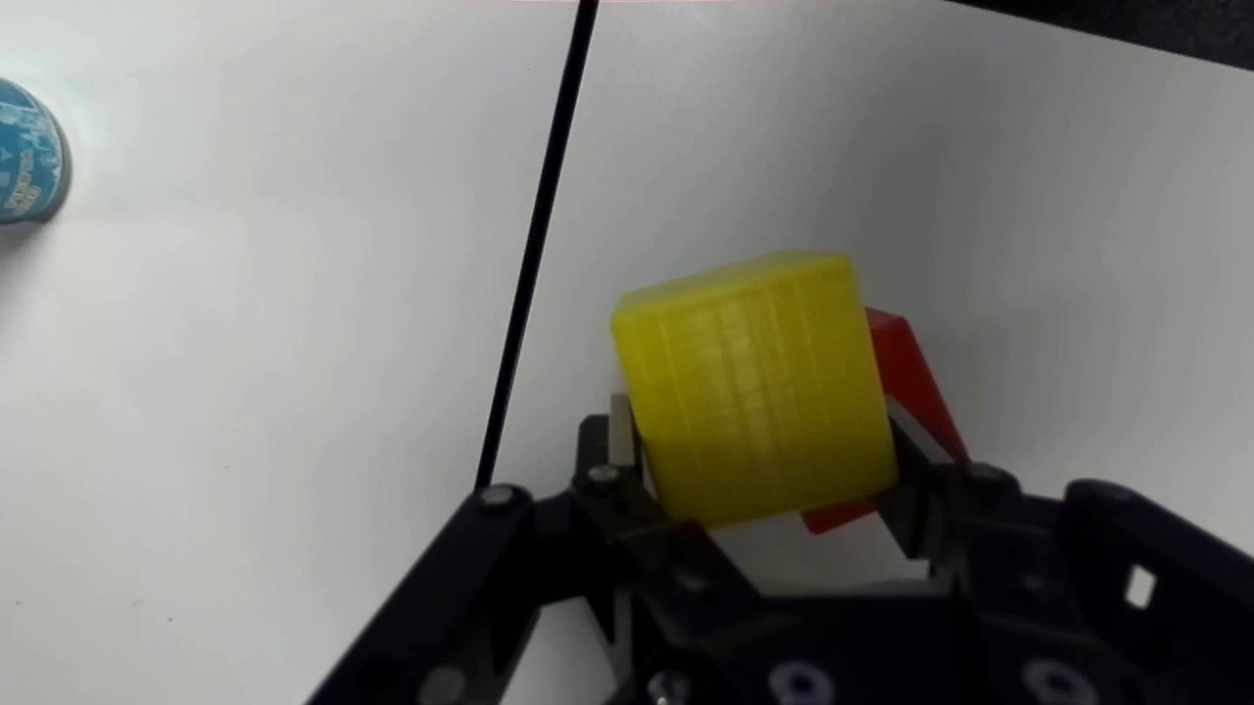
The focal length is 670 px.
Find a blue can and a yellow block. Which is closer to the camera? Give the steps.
Blue can: pixel (28, 151), depth: about 28.5 cm
Yellow block: pixel (749, 372), depth: about 14.2 cm
Compare the depths: 14.2 < 28.5
Closer to the camera: yellow block
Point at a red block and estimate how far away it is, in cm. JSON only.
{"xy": [911, 382], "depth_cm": 18.6}
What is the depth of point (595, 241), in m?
0.287
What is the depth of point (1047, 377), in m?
0.278
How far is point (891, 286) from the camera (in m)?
0.278
